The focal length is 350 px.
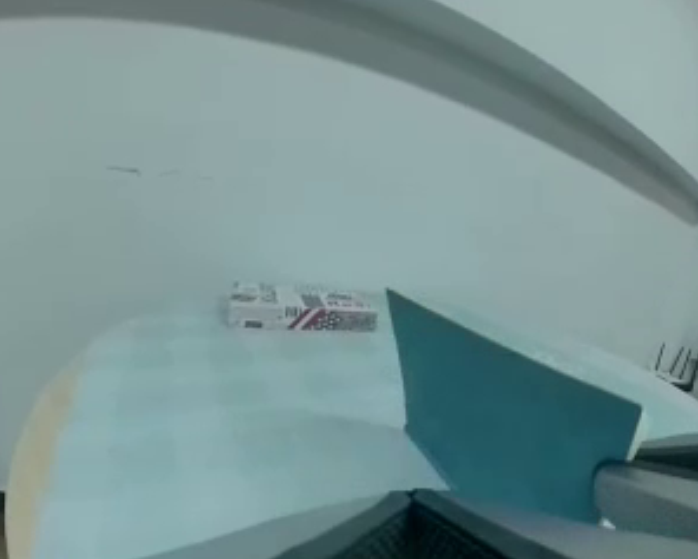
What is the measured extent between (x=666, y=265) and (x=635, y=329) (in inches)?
16.10

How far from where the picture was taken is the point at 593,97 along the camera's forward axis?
946 mm

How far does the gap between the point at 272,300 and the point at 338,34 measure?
0.717 meters

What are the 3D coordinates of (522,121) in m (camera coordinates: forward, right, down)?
(1.057, 0.556, -0.538)

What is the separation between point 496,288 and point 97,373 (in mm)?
1111

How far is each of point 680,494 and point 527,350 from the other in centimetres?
61.3

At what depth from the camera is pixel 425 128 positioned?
3.167 ft

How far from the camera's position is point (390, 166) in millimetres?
955

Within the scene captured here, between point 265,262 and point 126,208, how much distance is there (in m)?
0.355

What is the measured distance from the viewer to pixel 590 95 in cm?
93.7

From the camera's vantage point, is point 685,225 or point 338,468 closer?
point 338,468

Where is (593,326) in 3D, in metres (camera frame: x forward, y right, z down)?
(1.360, 1.089, 0.192)

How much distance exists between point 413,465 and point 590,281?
1408 millimetres

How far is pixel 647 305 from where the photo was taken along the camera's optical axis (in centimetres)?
149.3

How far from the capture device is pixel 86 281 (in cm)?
77.1

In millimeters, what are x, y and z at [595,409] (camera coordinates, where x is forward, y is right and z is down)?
(127, 108, 56)

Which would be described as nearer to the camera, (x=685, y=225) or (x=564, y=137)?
(x=564, y=137)

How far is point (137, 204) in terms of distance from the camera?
78.5 centimetres

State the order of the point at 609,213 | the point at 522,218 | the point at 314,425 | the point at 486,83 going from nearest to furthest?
the point at 314,425
the point at 486,83
the point at 522,218
the point at 609,213

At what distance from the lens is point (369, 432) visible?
1.062ft

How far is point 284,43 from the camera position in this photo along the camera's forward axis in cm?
81.5

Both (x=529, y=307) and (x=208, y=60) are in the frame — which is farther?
(x=529, y=307)

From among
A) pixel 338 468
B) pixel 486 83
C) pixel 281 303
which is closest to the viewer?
pixel 338 468
